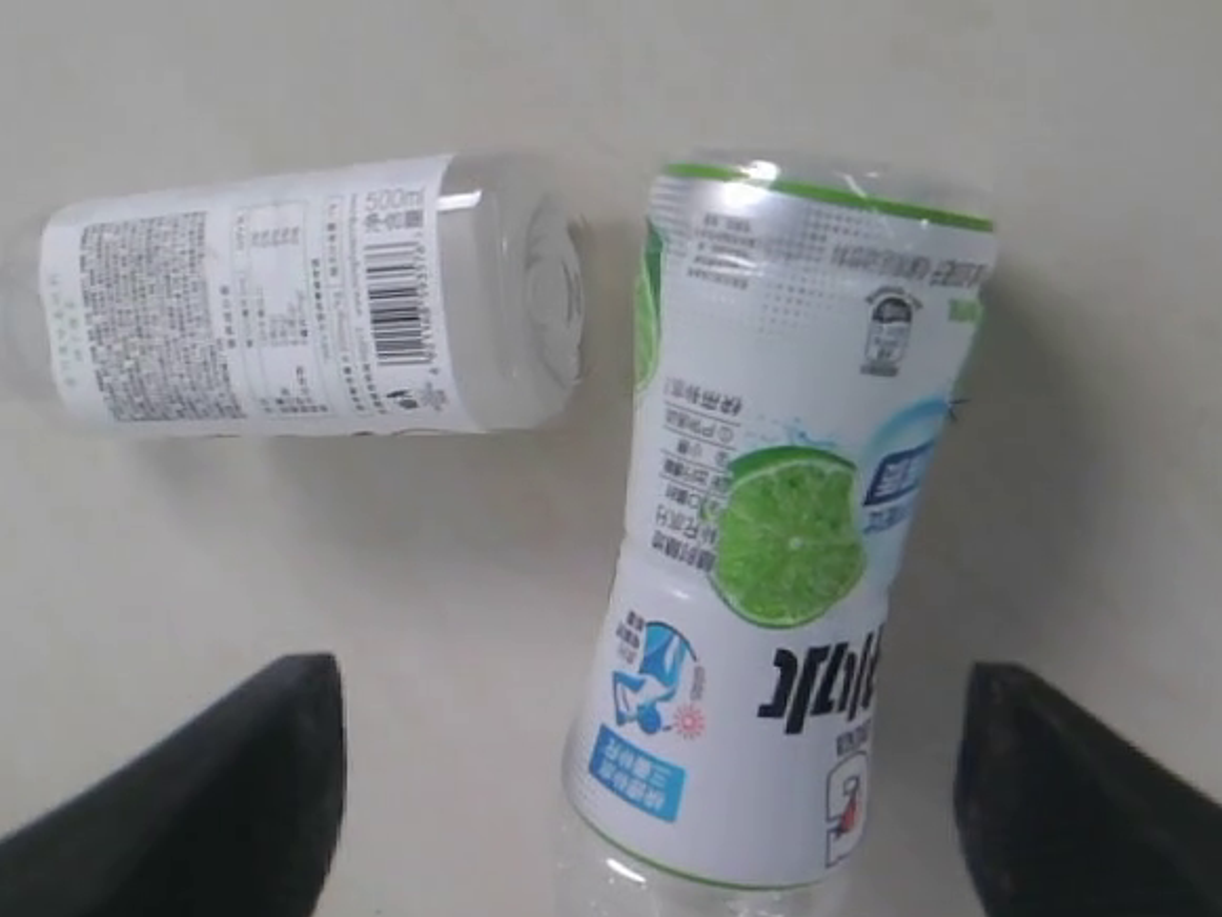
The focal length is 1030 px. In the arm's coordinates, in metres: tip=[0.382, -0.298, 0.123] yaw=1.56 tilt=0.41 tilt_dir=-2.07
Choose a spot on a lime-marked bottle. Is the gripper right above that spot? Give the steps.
Lime-marked bottle: at (793, 547)
Going straight down, the gripper lands at: (814, 558)
Error right in the image ≈ -0.003 m
Error up in the image ≈ 0.002 m
Image right, in the arm's axes = (cos(yaw), sin(yaw)) = (cos(1.56), sin(1.56)) = (0.011, 1.000)
Image up, in the arm's axes = (-sin(yaw), cos(yaw)) = (-1.000, 0.011)
Move = error right × image right + error up × image up = -0.003 × (0.011, 1.000) + 0.002 × (-1.000, 0.011) = (-0.002, -0.003) m
Target = tip + move = (0.382, -0.298) + (-0.002, -0.003) = (0.380, -0.301) m
Distance to move = √((-0.002)² + (-0.003)²) = 0.004 m
Lined up (within 0.02 m)? 0.004 < 0.02, so yes
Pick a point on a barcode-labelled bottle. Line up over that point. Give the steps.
Barcode-labelled bottle: at (301, 295)
Going straight down, the gripper lands at: (814, 558)
Error right in the image ≈ -0.112 m
Error up in the image ≈ 0.047 m
Image right, in the arm's axes = (cos(yaw), sin(yaw)) = (cos(1.56), sin(1.56)) = (0.011, 1.000)
Image up, in the arm's axes = (-sin(yaw), cos(yaw)) = (-1.000, 0.011)
Move = error right × image right + error up × image up = -0.112 × (0.011, 1.000) + 0.047 × (-1.000, 0.011) = (-0.048, -0.111) m
Target = tip + move = (0.382, -0.298) + (-0.048, -0.111) = (0.334, -0.409) m
Distance to move = √((-0.048)² + (-0.111)²) = 0.121 m
Lined up before the move (within 0.02 m)? 0.121 ≥ 0.02, so no
